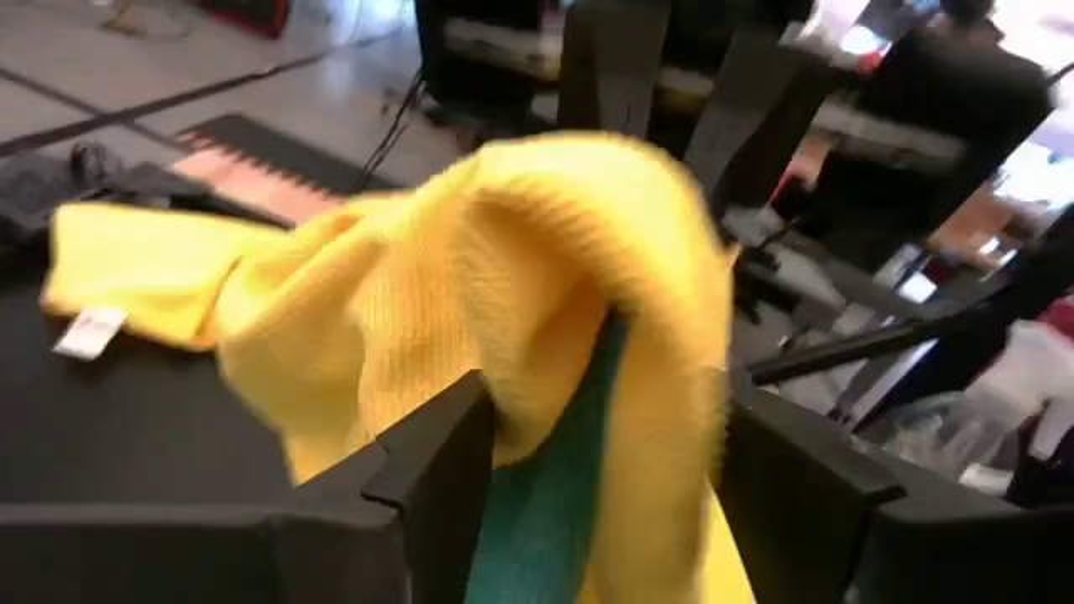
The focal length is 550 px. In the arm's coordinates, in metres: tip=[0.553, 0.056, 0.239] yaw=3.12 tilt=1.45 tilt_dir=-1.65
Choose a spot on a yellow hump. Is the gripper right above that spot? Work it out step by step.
Yellow hump: pixel (554, 252)
Spot straight below the gripper: (591, 402)
Error right in the image ≈ -0.021 m
Error up in the image ≈ -0.004 m
Image right, in the arm's axes = (cos(yaw), sin(yaw)) = (cos(3.12), sin(3.12)) = (-1.000, 0.022)
Image up, in the arm's axes = (-sin(yaw), cos(yaw)) = (-0.022, -1.000)
Move = error right × image right + error up × image up = -0.021 × (-1.000, 0.022) + (-0.004) × (-0.022, -1.000) = (0.021, 0.004) m
New position = tip + move = (0.553, 0.056) + (0.021, 0.004) = (0.574, 0.060) m
Distance to move = √(0.021² + 0.004²) = 0.021 m
Lined up (within 0.02 m)? 0.021 ≥ 0.02, so no
